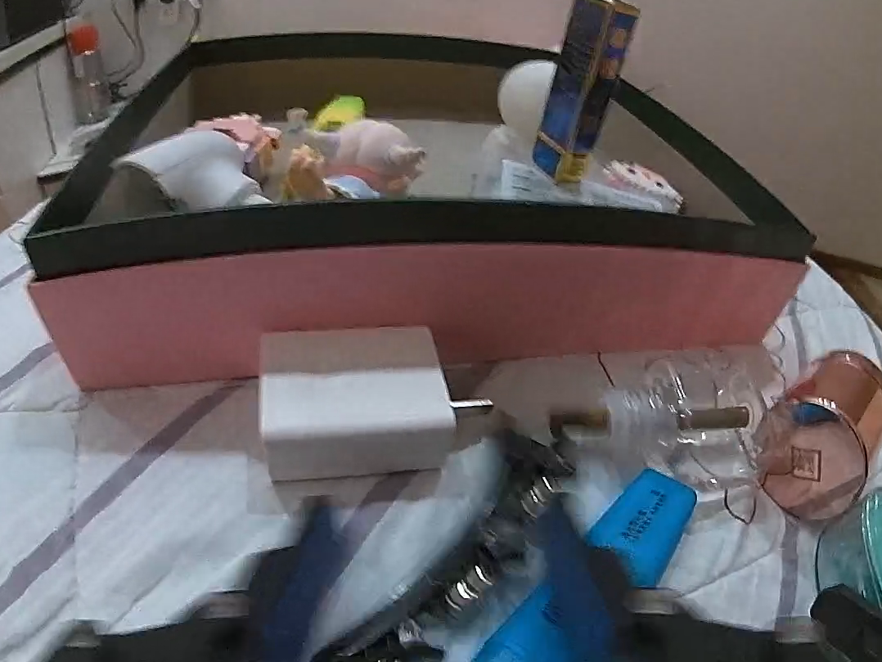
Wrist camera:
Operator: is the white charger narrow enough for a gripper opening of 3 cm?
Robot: No
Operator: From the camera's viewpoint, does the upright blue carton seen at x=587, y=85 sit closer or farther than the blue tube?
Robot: Farther
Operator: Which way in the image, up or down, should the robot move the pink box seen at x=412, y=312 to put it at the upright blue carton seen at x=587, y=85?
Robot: Up
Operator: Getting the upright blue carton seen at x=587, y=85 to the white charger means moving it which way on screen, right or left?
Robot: Left
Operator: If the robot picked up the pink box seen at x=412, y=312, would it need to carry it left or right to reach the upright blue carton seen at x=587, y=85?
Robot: Right
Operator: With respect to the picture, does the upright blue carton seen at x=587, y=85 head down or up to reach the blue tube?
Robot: Down
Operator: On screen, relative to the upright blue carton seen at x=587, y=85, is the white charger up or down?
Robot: Down
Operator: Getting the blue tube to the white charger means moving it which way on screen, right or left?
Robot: Left
